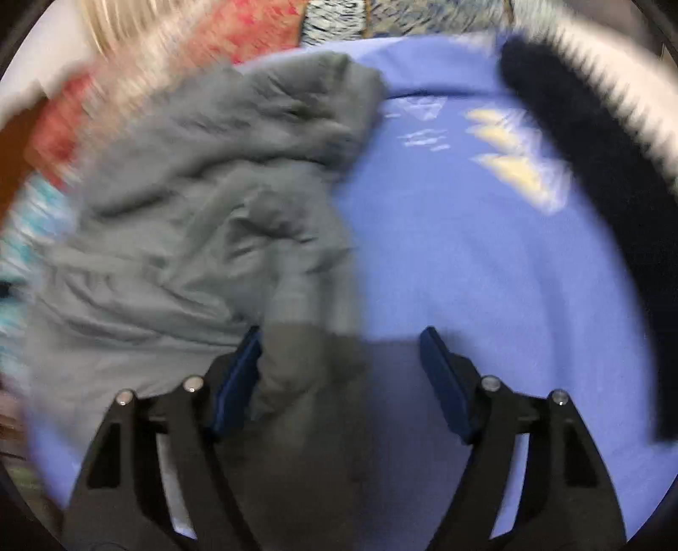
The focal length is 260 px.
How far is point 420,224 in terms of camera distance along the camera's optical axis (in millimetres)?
143

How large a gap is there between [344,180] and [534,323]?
0.486 feet

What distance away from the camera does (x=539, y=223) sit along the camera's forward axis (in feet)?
0.418

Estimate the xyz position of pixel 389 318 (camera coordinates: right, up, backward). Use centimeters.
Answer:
(2.3, -2.4, -12.3)

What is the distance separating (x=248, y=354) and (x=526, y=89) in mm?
346

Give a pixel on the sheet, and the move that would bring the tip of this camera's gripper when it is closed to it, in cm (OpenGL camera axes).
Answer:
[487, 276], offset (7.5, 3.3, 0.9)

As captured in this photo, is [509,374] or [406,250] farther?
[406,250]

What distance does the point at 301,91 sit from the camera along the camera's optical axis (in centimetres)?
15.4

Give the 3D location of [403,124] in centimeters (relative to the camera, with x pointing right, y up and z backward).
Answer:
(5.3, 12.6, -19.5)

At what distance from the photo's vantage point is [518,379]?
0.304ft

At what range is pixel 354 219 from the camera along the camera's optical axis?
0.504 ft

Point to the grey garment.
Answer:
(191, 204)

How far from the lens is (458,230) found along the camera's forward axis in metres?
0.136

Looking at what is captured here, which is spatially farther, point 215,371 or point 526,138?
point 526,138

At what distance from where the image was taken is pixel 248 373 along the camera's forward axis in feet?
0.275

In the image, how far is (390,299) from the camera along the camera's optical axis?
0.416 feet

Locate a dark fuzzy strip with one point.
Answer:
(602, 204)

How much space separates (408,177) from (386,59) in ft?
0.636

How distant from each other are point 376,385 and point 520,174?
0.174 meters

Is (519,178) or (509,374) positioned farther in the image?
(519,178)
